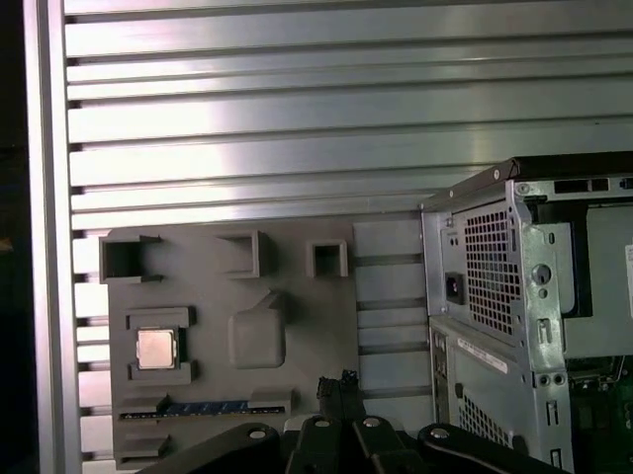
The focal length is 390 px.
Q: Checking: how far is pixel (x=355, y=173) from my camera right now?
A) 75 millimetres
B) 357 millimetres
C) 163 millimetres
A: B) 357 millimetres
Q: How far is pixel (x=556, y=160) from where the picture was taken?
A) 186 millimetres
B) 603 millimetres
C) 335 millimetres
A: A) 186 millimetres
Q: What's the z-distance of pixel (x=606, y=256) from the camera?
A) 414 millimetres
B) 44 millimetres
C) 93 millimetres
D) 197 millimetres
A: D) 197 millimetres
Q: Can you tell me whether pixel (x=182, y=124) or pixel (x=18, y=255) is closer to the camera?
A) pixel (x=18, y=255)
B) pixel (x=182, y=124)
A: B) pixel (x=182, y=124)
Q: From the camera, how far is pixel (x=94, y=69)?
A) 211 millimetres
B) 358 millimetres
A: B) 358 millimetres
